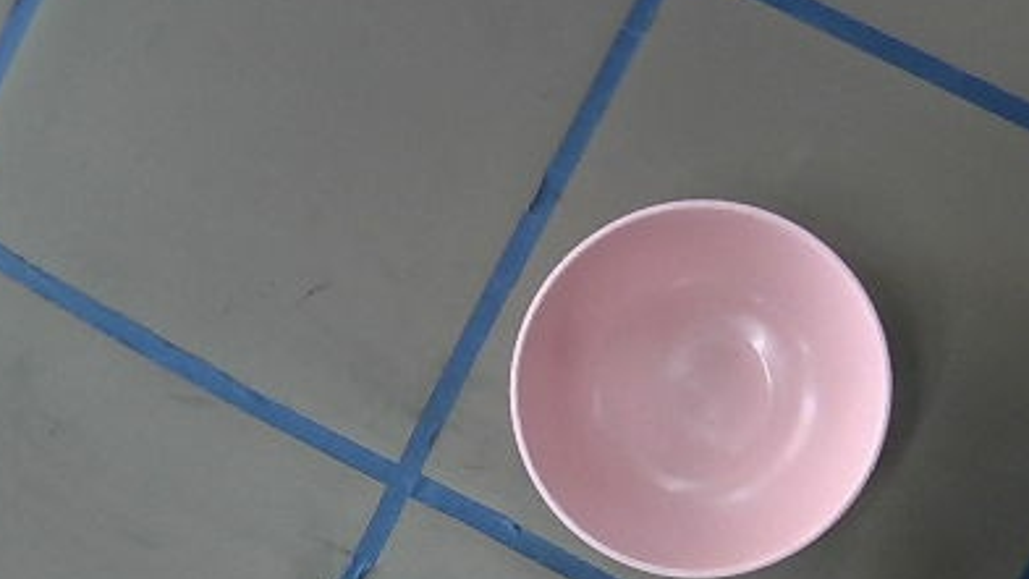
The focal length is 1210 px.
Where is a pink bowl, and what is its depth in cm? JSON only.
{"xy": [703, 368], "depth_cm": 47.7}
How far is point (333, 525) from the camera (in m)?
0.505
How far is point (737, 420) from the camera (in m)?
0.475
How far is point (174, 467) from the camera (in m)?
0.514
